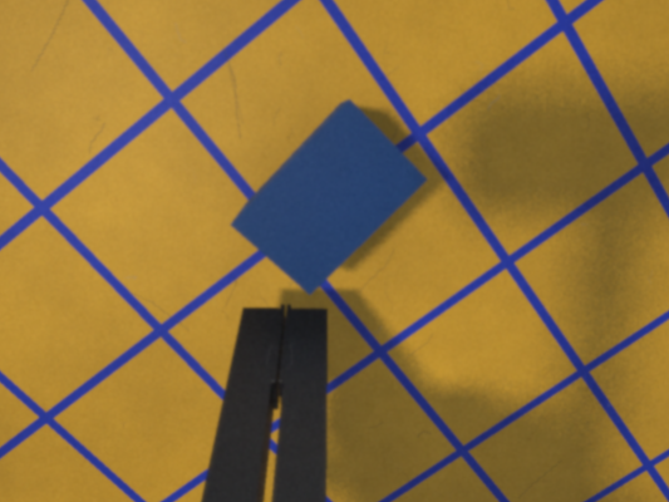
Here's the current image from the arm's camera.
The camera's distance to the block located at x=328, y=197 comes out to 10.1 cm.
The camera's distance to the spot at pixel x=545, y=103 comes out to 12.5 cm.
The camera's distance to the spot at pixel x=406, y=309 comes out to 14.1 cm.
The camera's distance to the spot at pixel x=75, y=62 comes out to 11.5 cm.
